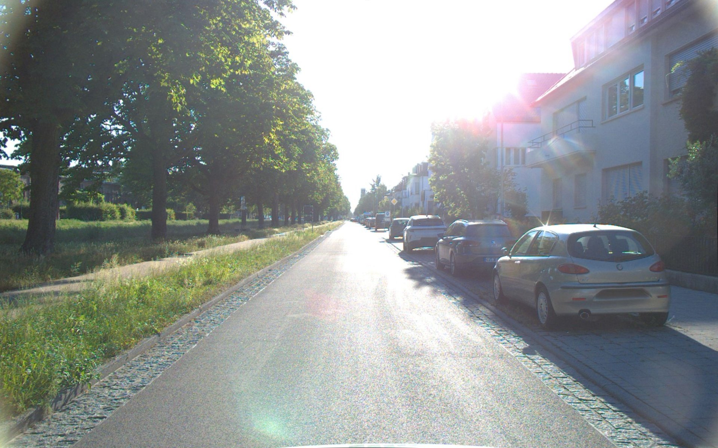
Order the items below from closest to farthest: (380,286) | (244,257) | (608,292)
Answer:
1. (608,292)
2. (380,286)
3. (244,257)

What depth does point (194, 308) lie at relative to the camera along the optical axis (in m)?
9.43

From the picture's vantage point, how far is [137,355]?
263 inches

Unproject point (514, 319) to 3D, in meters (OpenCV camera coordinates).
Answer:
(2.25, 1.42, 9.04)

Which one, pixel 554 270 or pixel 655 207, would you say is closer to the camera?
pixel 554 270

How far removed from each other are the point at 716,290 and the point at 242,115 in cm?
2041

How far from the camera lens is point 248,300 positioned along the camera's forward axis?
35.3 ft

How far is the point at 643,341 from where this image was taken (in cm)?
733

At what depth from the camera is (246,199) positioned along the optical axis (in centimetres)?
5153

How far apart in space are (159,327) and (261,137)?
19789 millimetres

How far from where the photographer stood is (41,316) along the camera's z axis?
6.36m

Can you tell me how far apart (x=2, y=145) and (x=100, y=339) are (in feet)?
46.1

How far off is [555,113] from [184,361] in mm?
26387

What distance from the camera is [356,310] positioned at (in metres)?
9.73

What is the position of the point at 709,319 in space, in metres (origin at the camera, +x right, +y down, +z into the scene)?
(4.87, 1.33, 8.53)

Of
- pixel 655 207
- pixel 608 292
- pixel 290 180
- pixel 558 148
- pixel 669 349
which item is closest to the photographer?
pixel 669 349

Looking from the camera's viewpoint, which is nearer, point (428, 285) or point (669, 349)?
point (669, 349)

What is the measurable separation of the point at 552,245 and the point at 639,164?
1406cm

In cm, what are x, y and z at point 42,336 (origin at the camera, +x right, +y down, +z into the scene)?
(-322, 111, 603)

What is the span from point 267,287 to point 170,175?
21.0 metres

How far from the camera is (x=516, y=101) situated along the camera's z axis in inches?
1674

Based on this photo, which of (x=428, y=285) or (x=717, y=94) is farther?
(x=717, y=94)

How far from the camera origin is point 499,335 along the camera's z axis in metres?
8.00
